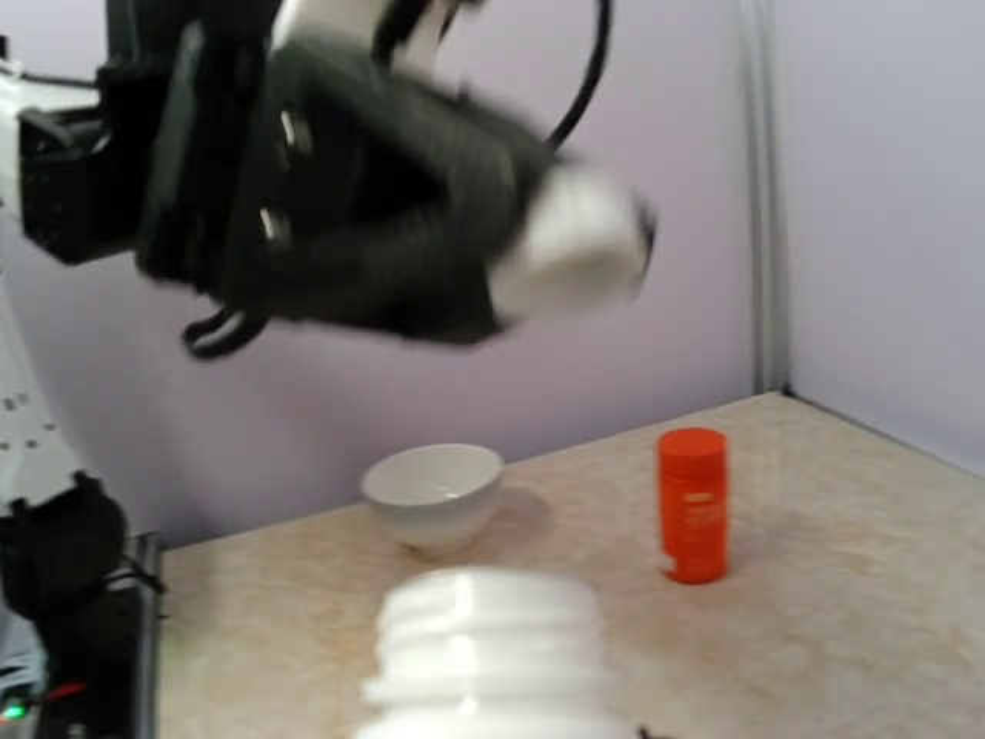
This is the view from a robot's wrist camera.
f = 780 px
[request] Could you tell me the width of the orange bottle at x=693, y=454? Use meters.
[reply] 0.049m
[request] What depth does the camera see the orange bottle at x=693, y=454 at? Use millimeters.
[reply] 536mm
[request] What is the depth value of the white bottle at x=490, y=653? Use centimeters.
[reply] 7.3cm
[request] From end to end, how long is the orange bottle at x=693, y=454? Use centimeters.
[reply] 11.5cm
